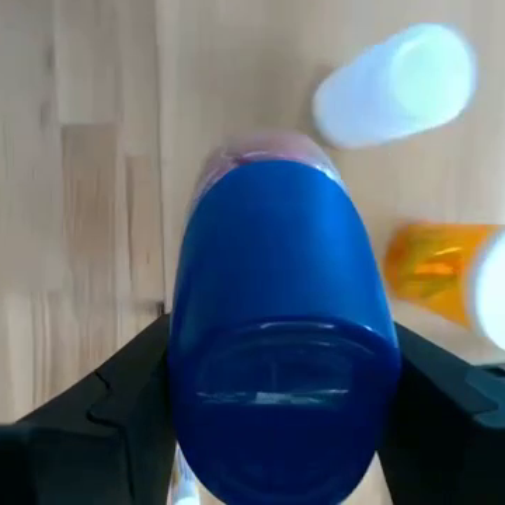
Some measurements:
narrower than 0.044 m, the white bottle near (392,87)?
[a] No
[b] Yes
b

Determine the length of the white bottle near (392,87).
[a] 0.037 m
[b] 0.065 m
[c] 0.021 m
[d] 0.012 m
b

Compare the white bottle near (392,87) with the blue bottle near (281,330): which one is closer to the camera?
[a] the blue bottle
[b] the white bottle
a

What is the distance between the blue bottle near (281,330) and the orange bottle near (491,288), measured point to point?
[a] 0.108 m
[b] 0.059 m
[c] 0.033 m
a

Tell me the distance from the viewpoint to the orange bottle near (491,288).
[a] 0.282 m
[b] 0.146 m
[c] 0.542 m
b

